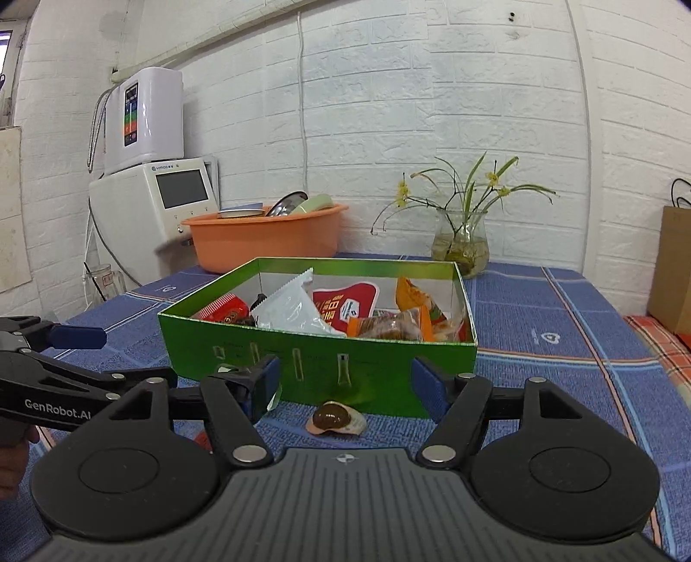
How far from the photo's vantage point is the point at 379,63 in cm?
61.0

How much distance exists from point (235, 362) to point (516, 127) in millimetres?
662

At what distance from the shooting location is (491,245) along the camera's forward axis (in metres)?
0.650

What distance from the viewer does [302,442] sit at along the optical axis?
212mm

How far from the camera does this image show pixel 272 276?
17.99 inches

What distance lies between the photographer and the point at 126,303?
0.487 meters

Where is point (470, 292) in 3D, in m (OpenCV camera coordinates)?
(0.198, 0.019, 0.488)

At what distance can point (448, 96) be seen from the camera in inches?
22.97

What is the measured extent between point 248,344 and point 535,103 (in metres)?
0.688

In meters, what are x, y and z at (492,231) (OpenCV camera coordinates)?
(0.314, -0.106, 0.640)

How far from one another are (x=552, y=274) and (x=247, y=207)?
0.660 meters

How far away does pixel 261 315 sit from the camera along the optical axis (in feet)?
1.011

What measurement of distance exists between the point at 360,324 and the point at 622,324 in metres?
0.379

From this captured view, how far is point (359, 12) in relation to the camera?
576 millimetres

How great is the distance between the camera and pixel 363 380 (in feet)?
0.751

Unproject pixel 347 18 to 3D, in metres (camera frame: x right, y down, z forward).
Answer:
(0.002, -0.638, 0.591)

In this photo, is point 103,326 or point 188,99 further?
point 188,99

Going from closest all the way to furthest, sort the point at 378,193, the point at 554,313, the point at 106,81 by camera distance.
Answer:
the point at 554,313 < the point at 378,193 < the point at 106,81

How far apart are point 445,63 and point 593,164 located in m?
0.384

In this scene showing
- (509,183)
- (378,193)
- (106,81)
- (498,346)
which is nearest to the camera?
(498,346)

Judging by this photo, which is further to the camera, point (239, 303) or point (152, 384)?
point (239, 303)

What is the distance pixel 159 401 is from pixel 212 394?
1.6cm

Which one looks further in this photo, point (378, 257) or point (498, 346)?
point (378, 257)
